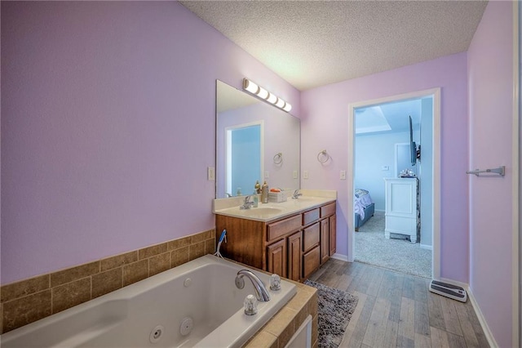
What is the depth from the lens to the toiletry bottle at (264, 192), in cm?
237.3
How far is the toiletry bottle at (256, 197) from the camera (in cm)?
220.4
